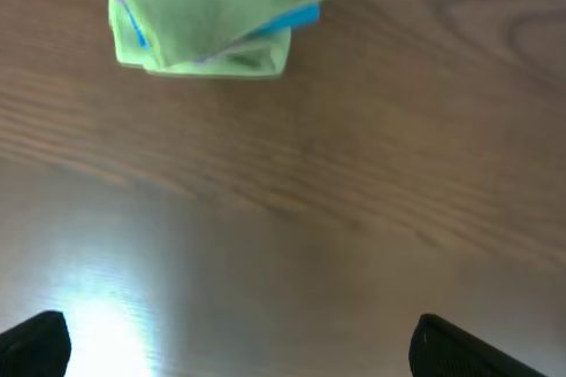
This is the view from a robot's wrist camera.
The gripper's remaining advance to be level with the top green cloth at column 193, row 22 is 19.9 cm.
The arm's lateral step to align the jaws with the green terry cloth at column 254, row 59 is 1.8 cm right.
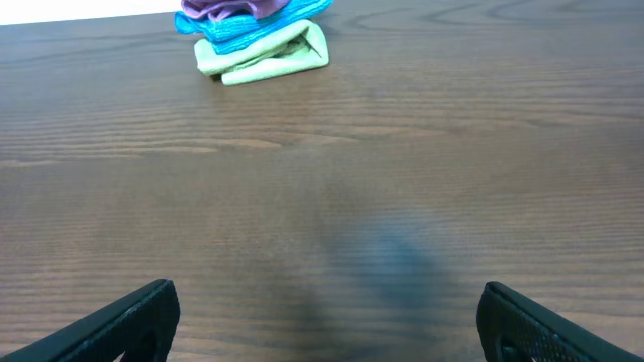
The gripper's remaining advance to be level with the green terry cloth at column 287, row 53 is 34.8 cm.
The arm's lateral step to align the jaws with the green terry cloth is 4.4 cm left.
